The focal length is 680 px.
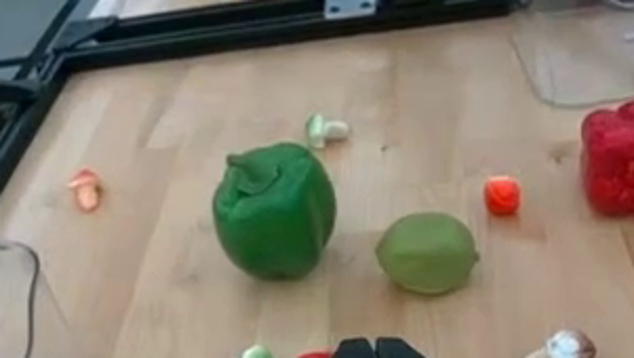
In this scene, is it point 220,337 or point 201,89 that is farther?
point 201,89

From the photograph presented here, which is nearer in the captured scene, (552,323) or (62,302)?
(552,323)

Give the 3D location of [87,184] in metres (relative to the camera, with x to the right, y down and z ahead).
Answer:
(-0.189, 0.005, 0.563)

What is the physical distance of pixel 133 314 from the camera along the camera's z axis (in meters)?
0.460

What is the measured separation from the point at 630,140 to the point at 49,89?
54.8 centimetres

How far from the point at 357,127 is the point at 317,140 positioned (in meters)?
0.040

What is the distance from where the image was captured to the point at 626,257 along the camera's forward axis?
425mm

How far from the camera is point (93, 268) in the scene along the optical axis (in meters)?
0.504

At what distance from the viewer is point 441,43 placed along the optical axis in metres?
0.669

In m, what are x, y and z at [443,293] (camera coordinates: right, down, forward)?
(0.080, 0.073, 0.427)

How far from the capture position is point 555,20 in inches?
21.65

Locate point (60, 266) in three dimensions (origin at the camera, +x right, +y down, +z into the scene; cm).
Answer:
(-19.5, 6.7, 51.1)

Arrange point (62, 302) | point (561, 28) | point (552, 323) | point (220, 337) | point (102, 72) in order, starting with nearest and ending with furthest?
1. point (552, 323)
2. point (220, 337)
3. point (62, 302)
4. point (561, 28)
5. point (102, 72)

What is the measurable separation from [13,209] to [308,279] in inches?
11.20

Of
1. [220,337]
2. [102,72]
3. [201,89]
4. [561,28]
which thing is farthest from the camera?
[102,72]

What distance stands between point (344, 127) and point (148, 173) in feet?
0.560

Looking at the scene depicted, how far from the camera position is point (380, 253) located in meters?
0.423

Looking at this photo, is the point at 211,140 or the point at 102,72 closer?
the point at 211,140

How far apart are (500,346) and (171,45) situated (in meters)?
0.495

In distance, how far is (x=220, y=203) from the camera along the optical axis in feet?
1.401

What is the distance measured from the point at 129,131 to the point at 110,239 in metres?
0.145

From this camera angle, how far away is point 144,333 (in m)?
0.444

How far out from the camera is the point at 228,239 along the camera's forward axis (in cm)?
42.6
